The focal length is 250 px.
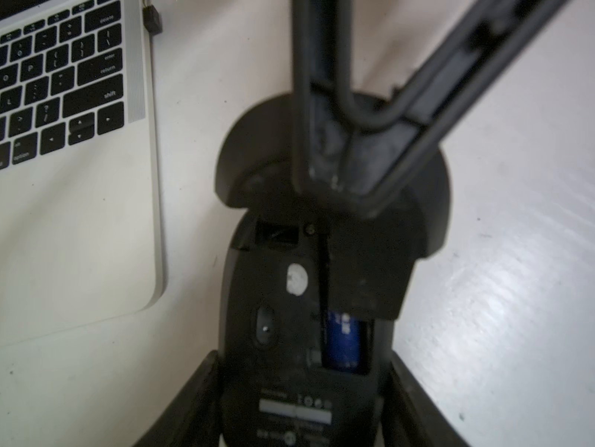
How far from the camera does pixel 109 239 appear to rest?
0.129m

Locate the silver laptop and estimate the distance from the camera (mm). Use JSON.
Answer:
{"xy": [62, 239], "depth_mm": 134}

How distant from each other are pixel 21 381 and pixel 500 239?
0.738ft

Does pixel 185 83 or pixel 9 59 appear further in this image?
pixel 9 59

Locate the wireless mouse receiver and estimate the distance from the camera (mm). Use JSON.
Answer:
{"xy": [151, 19], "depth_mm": 154}

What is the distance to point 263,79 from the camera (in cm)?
13.3

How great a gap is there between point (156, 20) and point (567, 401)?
260mm

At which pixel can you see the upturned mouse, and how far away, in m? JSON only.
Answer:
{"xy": [275, 309], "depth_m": 0.071}

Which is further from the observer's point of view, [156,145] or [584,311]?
[156,145]

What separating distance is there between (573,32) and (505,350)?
0.132 m

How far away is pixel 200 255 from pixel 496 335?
0.411 ft

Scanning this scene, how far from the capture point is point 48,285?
0.130 m

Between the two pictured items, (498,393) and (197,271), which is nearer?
(498,393)

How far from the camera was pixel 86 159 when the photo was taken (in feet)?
0.466

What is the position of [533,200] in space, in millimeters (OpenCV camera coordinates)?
(94, -9, 97)

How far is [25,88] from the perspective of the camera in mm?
164

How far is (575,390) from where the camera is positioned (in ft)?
0.274

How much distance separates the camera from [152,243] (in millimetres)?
124

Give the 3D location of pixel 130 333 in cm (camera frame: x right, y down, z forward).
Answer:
(-7.8, 4.8, 11.8)

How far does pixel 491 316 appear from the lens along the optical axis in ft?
0.303
